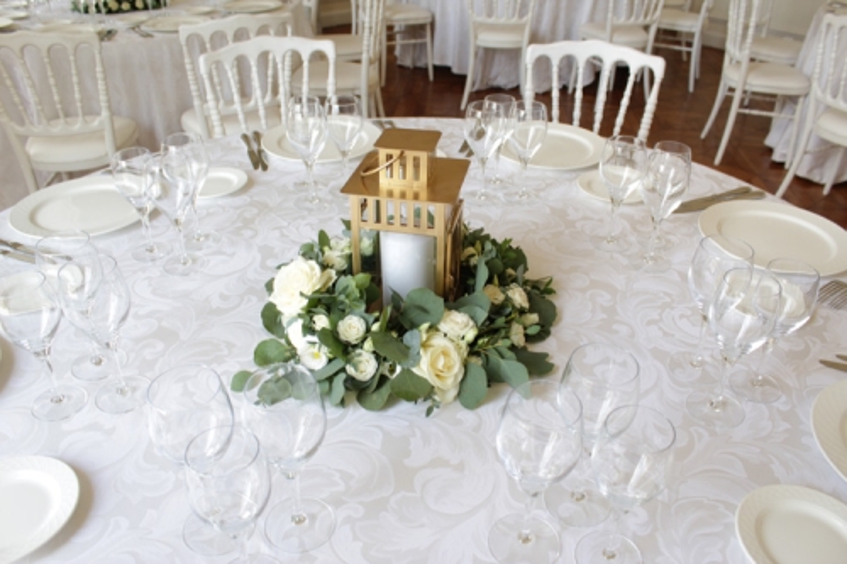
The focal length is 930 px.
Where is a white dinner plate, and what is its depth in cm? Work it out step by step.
Location: (73, 209)
Opposite edges: (9, 215), (129, 204)
Apparent size = √((129 − 9)² + (215 − 204)²) = 121 px
Real size ≈ 23.8 cm
Distance from the camera = focal length × real size / apparent size = 930 × 23.8 / 121 = 182.9 cm
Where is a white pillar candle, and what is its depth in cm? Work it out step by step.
Location: (407, 263)
Opposite edges: (402, 295), (410, 236)
Apparent size = √((410 − 402)² + (295 − 236)²) = 60 px
Real size ≈ 9.1 cm
Distance from the camera = focal length × real size / apparent size = 930 × 9.1 / 60 = 141.1 cm
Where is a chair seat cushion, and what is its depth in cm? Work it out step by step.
Location: (80, 146)
Opposite edges: (31, 160), (138, 132)
Apparent size = √((138 − 31)² + (160 − 132)²) = 111 px
Real size ≈ 36.5 cm
Distance from the camera = focal length × real size / apparent size = 930 × 36.5 / 111 = 305.8 cm
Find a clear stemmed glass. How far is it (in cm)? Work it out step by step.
Location: (290, 451)
Opposite edges: (278, 364), (304, 551)
Apparent size = √((304 − 278)² + (551 − 364)²) = 189 px
Real size ≈ 24.0 cm
Distance from the camera = focal length × real size / apparent size = 930 × 24.0 / 189 = 118.1 cm
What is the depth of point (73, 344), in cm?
149.2
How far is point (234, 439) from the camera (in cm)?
120.0
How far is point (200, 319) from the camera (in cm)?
153.8
